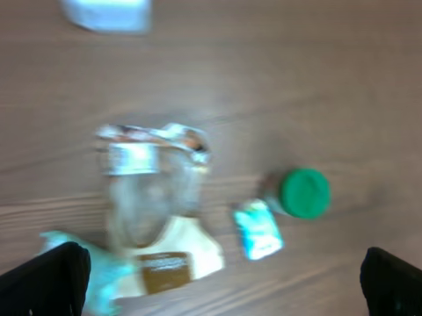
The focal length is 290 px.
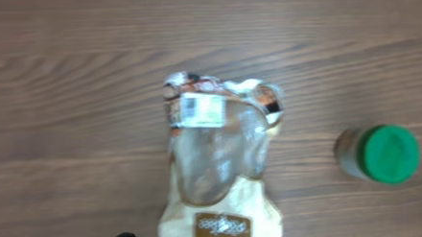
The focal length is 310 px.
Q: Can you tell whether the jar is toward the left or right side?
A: Right.
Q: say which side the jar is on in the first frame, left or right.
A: Right.
